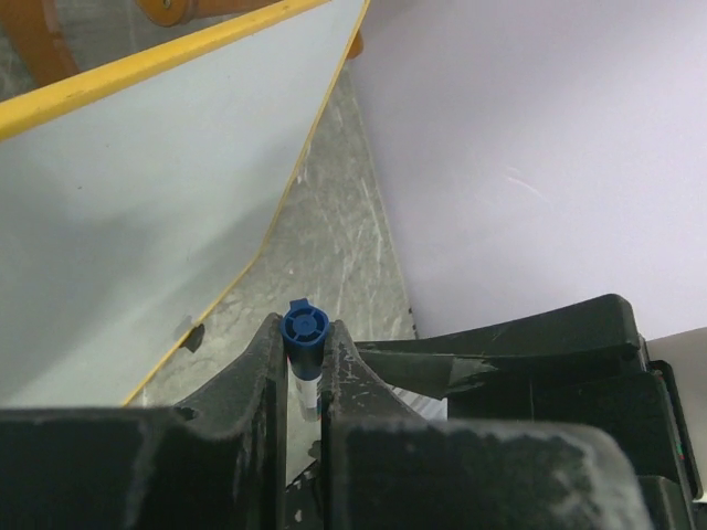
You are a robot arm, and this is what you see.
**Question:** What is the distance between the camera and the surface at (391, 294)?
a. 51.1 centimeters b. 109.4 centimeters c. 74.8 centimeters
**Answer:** c

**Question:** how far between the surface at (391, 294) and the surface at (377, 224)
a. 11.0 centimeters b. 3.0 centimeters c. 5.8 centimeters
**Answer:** a

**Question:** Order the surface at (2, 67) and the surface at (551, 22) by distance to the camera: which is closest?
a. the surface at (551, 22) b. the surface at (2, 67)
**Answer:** b

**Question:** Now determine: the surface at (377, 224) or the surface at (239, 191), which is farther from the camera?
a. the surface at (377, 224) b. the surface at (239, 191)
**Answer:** a

